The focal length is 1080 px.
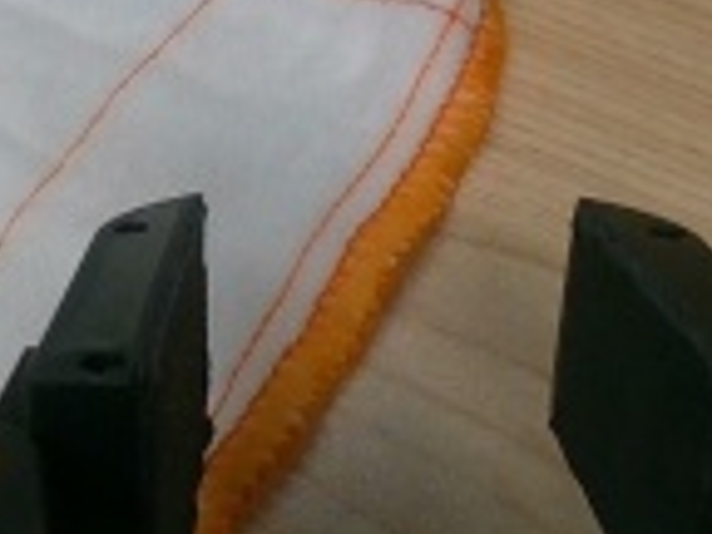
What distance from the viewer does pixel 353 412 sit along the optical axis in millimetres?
123

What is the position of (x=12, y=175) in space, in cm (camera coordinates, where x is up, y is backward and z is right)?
(1.1, -12.6, -4.1)

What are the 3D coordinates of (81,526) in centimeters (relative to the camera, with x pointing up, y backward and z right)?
(-1.7, -7.1, -1.8)

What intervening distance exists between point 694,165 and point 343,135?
4.6cm

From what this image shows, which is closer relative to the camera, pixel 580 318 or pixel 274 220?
pixel 580 318

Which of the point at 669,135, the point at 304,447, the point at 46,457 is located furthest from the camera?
the point at 669,135

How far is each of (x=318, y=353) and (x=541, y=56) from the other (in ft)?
0.183

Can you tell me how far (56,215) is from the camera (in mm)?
124

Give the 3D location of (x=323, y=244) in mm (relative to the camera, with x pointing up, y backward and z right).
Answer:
(3, -130, -4)

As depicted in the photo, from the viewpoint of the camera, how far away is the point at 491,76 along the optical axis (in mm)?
145

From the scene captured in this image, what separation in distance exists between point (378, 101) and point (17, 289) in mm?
50

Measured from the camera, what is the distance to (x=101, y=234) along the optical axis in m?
0.087

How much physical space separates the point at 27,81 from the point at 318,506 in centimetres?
6.4

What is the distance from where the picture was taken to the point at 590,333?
90mm

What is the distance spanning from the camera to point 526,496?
11.9 cm

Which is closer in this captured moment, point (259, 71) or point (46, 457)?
point (46, 457)

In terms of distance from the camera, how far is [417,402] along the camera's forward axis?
0.406 feet

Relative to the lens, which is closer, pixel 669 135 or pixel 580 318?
pixel 580 318

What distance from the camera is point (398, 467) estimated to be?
12.0cm

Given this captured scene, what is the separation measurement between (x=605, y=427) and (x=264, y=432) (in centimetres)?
4.3

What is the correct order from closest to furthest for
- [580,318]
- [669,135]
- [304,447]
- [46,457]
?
[46,457], [580,318], [304,447], [669,135]

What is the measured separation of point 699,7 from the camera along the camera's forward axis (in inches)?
6.12
